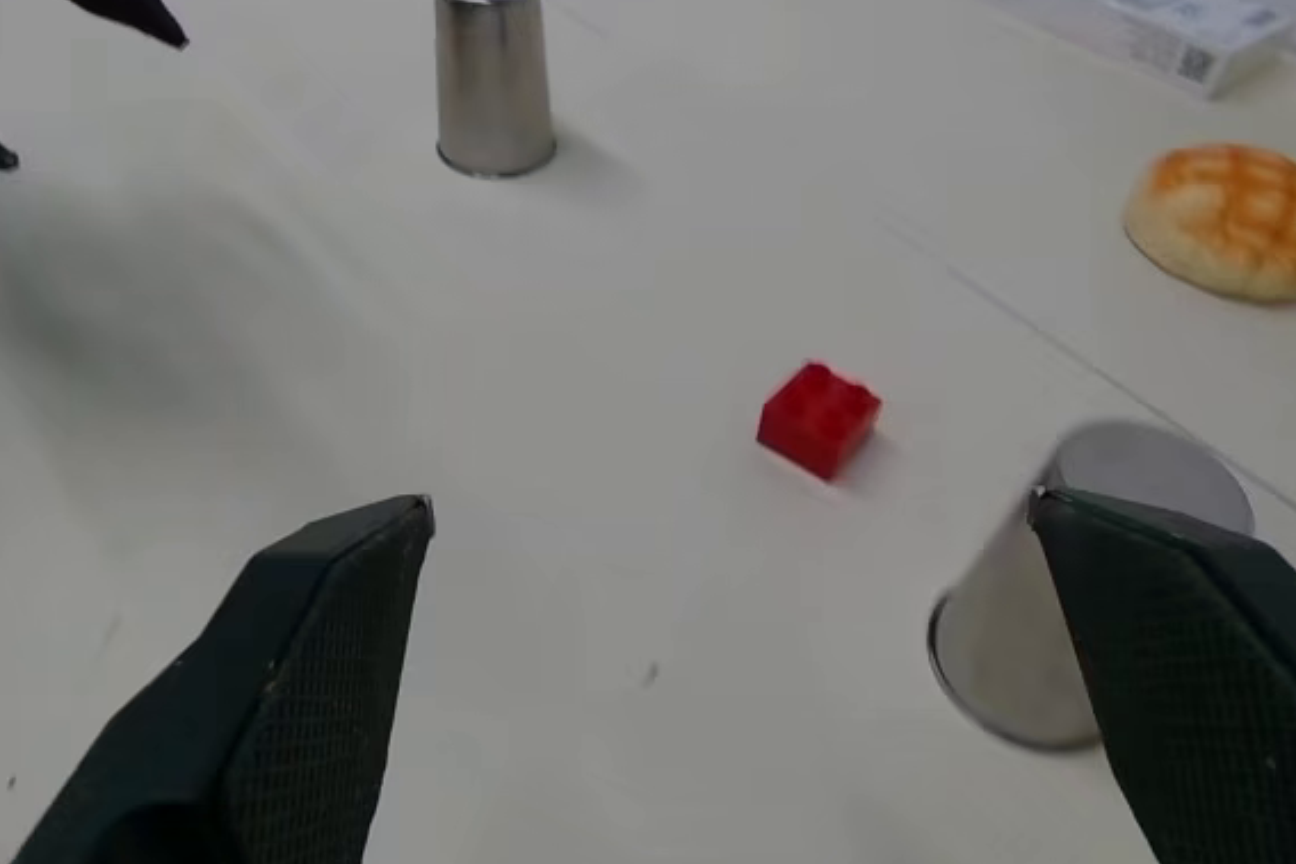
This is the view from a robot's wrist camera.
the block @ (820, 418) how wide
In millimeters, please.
Maybe 33 millimeters.
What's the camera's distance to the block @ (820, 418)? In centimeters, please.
Depth: 30.3 centimeters.
